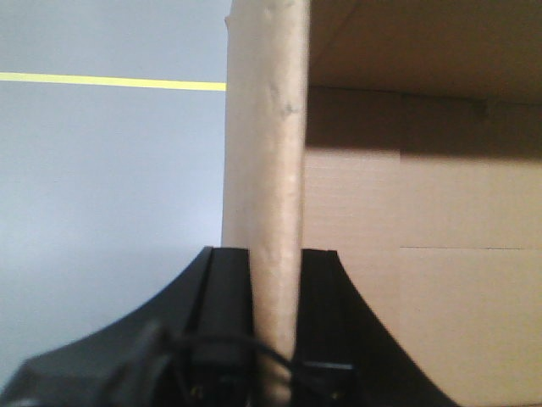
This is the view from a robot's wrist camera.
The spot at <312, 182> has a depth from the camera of 0.33 m.
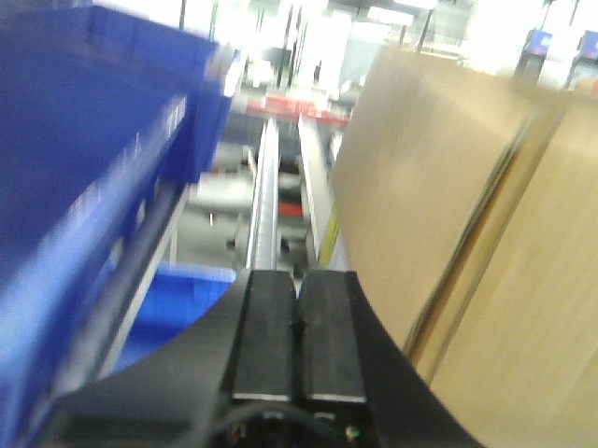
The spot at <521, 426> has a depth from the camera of 0.25 m.
